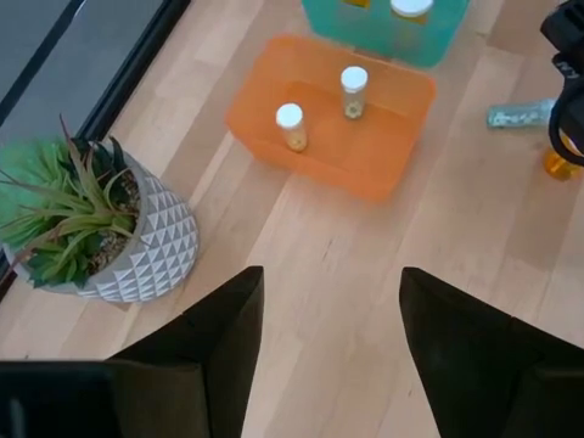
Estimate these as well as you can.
nearer the camera, the surface at x=132, y=170 or the surface at x=340, y=207 - the surface at x=132, y=170
measured depth of the surface at x=83, y=230 - 29.3 cm
closer one (the surface at x=241, y=312, the surface at x=247, y=205) - the surface at x=241, y=312
the surface at x=340, y=207 / the surface at x=0, y=162 distance - 30.8 cm
